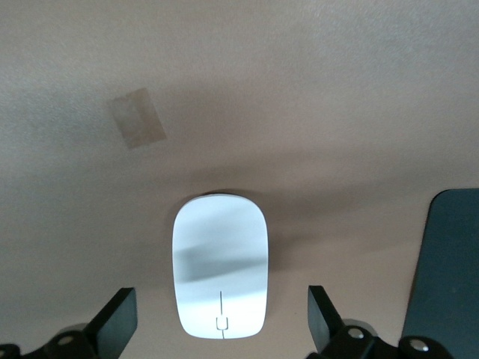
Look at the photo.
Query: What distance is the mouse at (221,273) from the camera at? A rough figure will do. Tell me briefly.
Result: The mouse at (221,273) lies at roughly 19 centimeters from the camera.
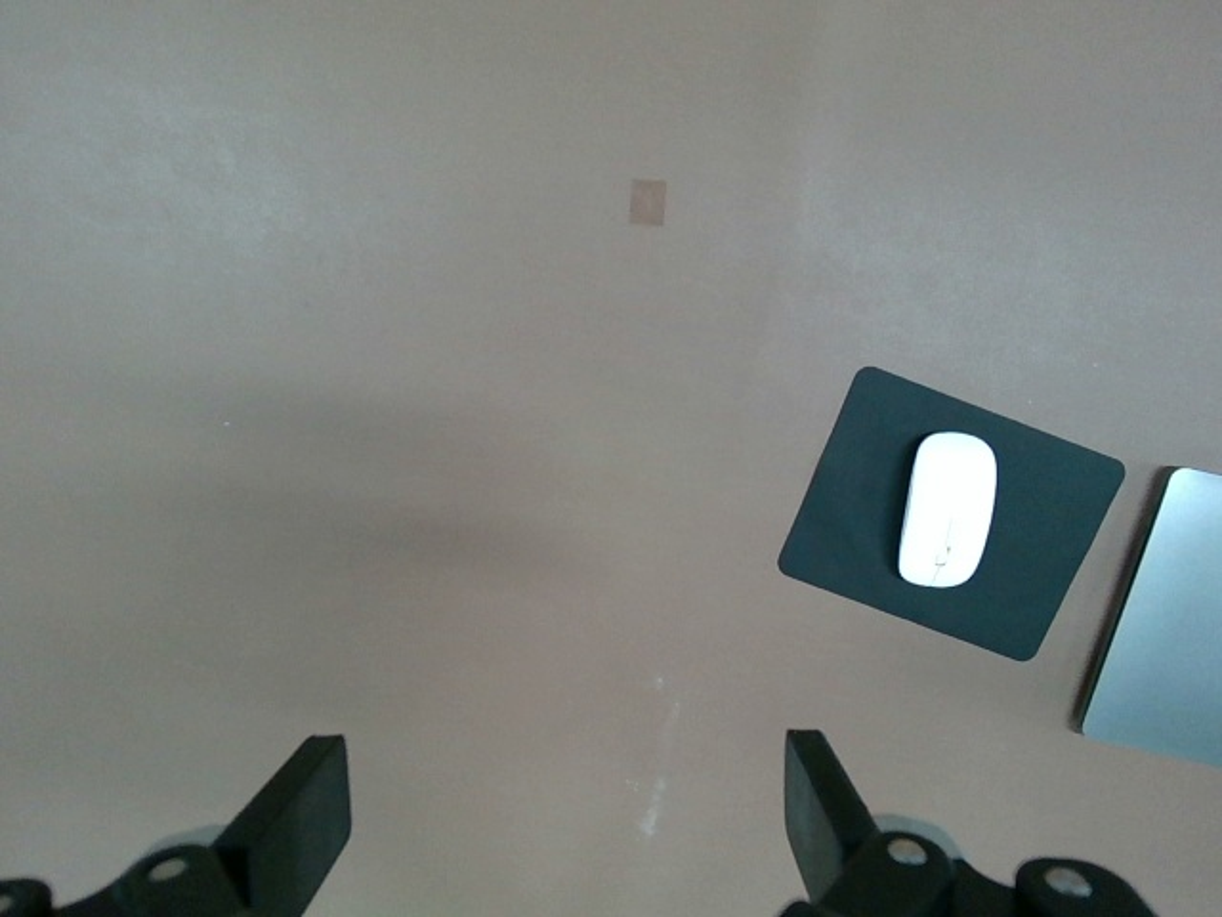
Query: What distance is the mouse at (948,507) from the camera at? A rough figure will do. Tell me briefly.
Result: The mouse at (948,507) lies at roughly 51 centimeters from the camera.
